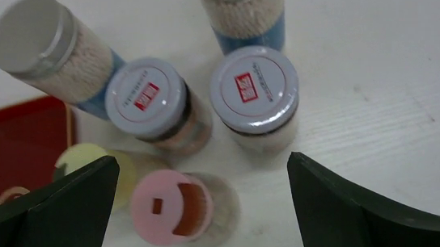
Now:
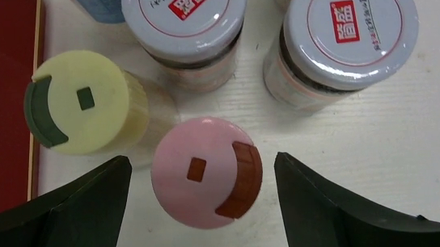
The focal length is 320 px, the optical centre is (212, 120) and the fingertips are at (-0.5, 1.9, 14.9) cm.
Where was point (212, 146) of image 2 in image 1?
[165, 188]
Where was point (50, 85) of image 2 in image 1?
[66, 168]
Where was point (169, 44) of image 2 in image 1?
[138, 127]
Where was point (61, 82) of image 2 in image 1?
[71, 165]
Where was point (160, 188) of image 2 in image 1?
[136, 222]
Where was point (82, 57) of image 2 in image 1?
[82, 148]
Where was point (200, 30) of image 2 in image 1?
[156, 114]
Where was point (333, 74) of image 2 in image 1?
[248, 124]
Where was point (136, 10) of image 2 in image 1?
[114, 111]
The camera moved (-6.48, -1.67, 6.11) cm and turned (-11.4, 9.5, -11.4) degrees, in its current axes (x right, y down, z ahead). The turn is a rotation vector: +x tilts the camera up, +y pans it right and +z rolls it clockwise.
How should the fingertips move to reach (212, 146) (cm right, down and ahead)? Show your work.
In image 1: (165, 188)
Lens distortion: small
Without the rotation = (165, 188) rotated by (11.4, -9.5, 11.4) degrees = (104, 109)
Disparity in x = 104 - 212 = -108 px
Pixels from centre = 104 - 212 = -108 px
Depth = (focal length * move right - pixels from centre * move ahead) / disparity = (320 * (-6.48) - (-108) * 6.11) / (-108) = (-2073.6 - (-659.88)) / (-108) = -1413.72 / (-108) = 13.1 cm
Right of the camera = (x - centre x) * depth / focal length = (212 - 212) * 13.1 / 320 = 0.0 cm
Down from the camera = (y - centre y) * depth / focal length = (146 - 120) * 13.1 / 320 = 1.1 cm
Offset = (right, down, depth) - fingertips = (0.0, 1.1, 13.1) - (-0.5, 1.9, 14.9) = (0.5, -0.8, -1.8) cm
Would closing now pinch that exact spot? no
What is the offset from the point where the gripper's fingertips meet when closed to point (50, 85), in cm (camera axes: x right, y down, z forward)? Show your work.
In image 1: (66, 168)
Lens distortion: small
Without the rotation = (66, 168) rotated by (11.4, -9.5, 11.4) degrees = (-5, 67)
Disparity in x = -5 - 50 = -55 px
Pixels from centre = -5 - 212 = -217 px
Depth = (focal length * move right - pixels from centre * move ahead) / disparity = (320 * (-6.48) - (-217) * 6.11) / (-55) = (-2073.6 - (-1325.87)) / (-55) = -747.73 / (-55) = 13.6 cm
Right of the camera = (x - centre x) * depth / focal length = (50 - 212) * 13.6 / 320 = -6.9 cm
Down from the camera = (y - centre y) * depth / focal length = (85 - 120) * 13.6 / 320 = -1.5 cm
Offset = (right, down, depth) - fingertips = (-6.9, -1.5, 13.6) - (-0.5, 1.9, 14.9) = (-6.4, -3.4, -1.3) cm
Would closing now pinch that exact spot? no
